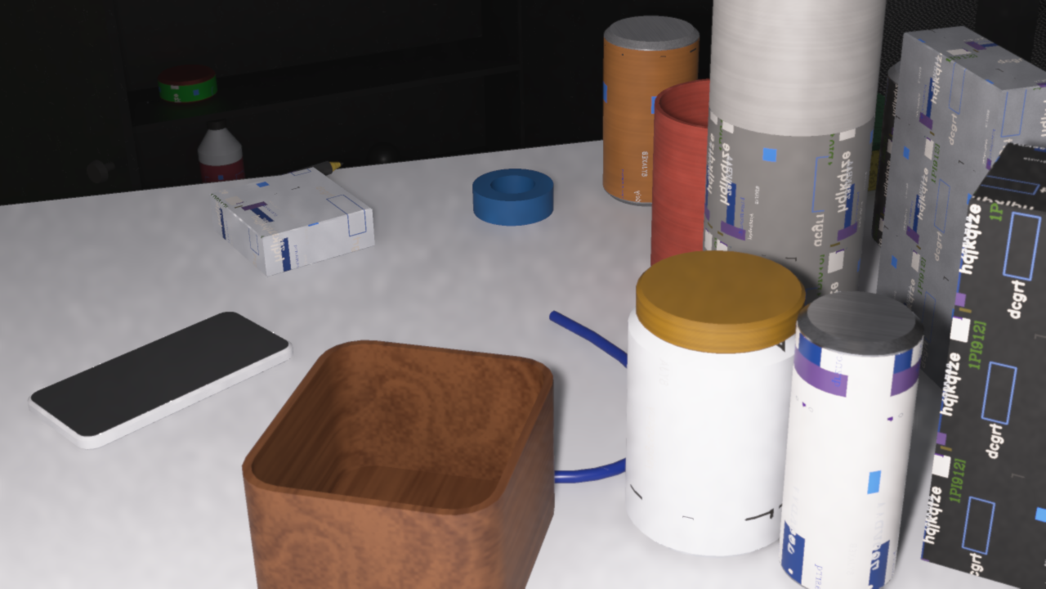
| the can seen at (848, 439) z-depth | 62.2 cm |
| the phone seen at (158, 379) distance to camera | 83.2 cm |
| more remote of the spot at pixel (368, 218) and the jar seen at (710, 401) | the spot at pixel (368, 218) |
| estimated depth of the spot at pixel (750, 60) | 74.0 cm |
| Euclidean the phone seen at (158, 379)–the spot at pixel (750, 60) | 37.4 cm |
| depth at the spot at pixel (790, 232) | 77.3 cm |
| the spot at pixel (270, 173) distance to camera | 237.7 cm |
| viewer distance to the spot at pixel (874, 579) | 66.0 cm |
